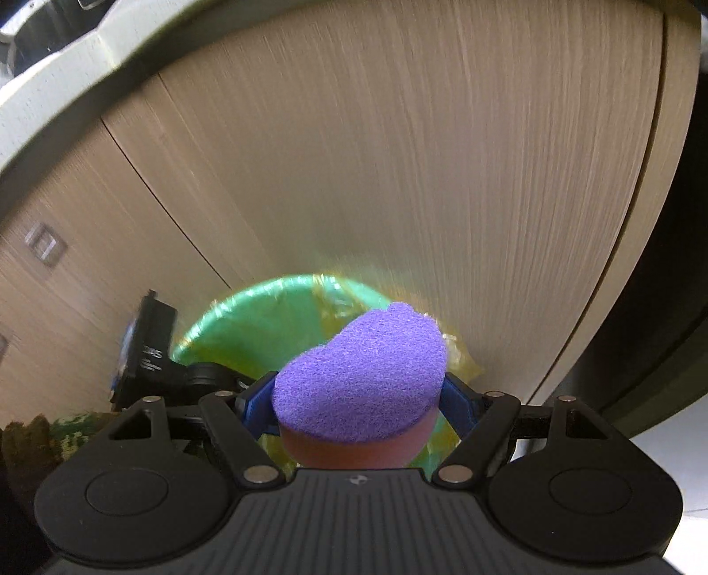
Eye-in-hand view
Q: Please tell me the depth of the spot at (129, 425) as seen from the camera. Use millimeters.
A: ~67 mm.
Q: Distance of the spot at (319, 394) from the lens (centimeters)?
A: ~11.4 cm.
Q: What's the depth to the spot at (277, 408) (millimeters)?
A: ~110 mm.
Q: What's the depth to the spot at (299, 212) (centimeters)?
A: ~30.4 cm.
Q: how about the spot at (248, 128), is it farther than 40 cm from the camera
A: No.
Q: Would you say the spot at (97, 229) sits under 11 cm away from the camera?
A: No.
